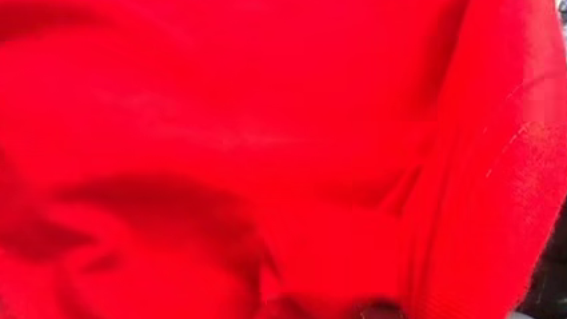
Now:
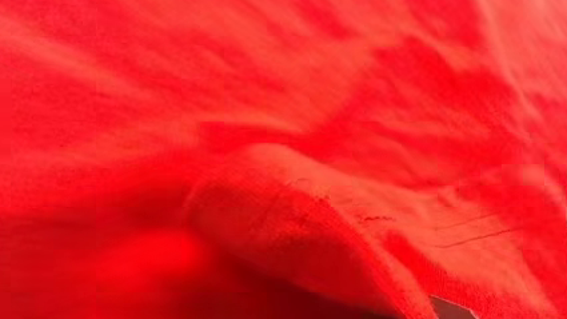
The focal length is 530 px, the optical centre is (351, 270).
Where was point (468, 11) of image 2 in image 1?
out of view
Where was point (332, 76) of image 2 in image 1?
out of view
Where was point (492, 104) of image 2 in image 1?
out of view
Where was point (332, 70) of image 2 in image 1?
out of view
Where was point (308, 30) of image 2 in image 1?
out of view
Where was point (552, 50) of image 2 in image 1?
out of view
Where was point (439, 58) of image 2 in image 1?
out of view
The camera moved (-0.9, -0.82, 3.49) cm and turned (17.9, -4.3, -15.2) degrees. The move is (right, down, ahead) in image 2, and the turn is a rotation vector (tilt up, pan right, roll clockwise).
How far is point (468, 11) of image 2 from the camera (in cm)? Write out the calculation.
Same point in image 1: out of view, so can't triangulate
Estimated depth: about 19.5 cm
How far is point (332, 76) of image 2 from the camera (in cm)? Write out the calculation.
Same point in image 1: out of view, so can't triangulate
Estimated depth: about 15.3 cm
